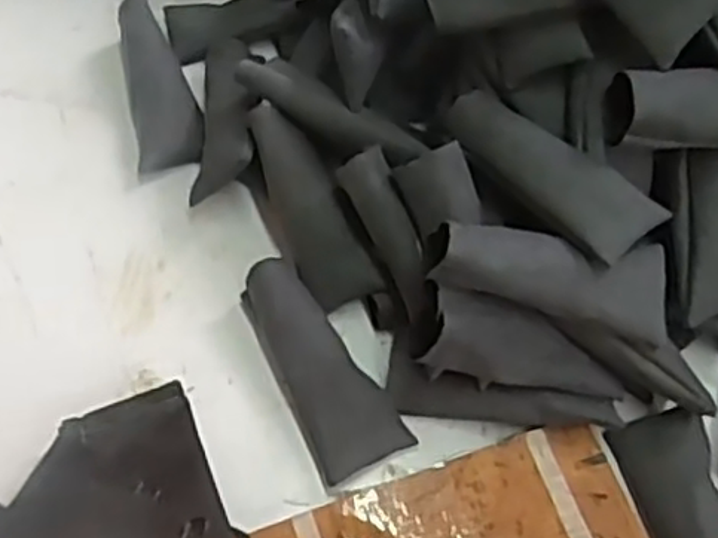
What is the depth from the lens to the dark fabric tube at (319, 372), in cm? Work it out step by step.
Edges: (260, 260), (371, 464)
True size across the view ≈ 10.7 cm
Size in pixels = sqrt((371 - 260)^2 + (464 - 260)^2) = 232 px
Focal length ≈ 920 px
Depth = focal length * true size / size in pixels = 920 * 10.7 / 232 = 42.4 cm
